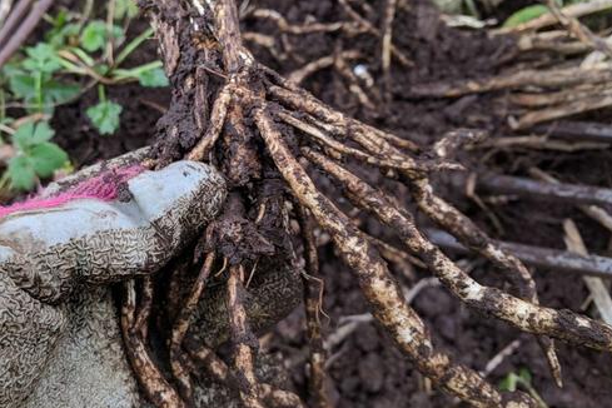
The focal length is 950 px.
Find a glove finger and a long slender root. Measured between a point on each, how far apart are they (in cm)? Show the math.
Glove finger: pixel (113, 232), depth ≈ 27.9 cm
Long slender root: pixel (391, 293), depth ≈ 29.3 cm
Gap across the image ≈ 8.6 cm
Depth gap = 29.3 - 27.9 = 1.4 cm
Total distance = √(gap across the image² + depth gap²) = √(8.6² + 1.4²) = 8.7 cm
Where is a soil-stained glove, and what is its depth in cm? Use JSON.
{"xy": [65, 323], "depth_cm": 28.7}
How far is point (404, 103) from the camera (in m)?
0.41
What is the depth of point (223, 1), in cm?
32.8
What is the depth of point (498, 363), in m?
0.39
